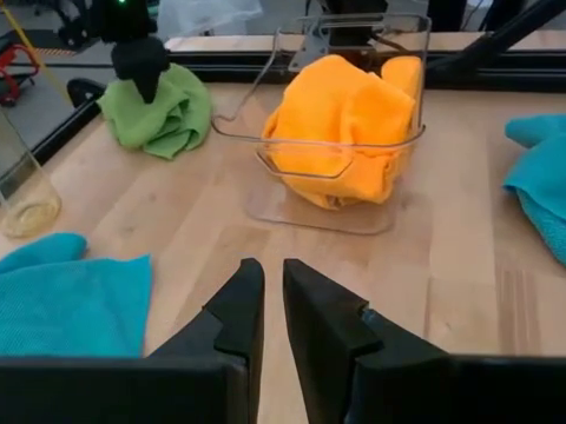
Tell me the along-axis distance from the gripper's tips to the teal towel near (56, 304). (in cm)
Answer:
16.4 cm from the fingertips.
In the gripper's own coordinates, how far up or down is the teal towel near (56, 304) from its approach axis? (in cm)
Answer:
The gripper should go 11.4 cm down.
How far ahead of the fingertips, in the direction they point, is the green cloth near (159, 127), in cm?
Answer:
40.9 cm from the fingertips.
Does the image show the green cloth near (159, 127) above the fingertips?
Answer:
Yes.
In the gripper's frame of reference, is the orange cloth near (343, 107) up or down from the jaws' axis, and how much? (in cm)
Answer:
The gripper should go 2.8 cm up.
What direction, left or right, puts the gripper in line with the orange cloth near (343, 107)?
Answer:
Right, no doubt.
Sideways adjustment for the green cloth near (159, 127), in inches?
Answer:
Close to 4.3 in to the left.
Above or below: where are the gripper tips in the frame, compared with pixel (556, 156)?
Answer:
In the frame, the gripper tips are below pixel (556, 156).
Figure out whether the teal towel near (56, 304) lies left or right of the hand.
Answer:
Left for the teal towel near (56, 304).
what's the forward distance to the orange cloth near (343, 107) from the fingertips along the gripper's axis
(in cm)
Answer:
Around 28.3 cm to go.
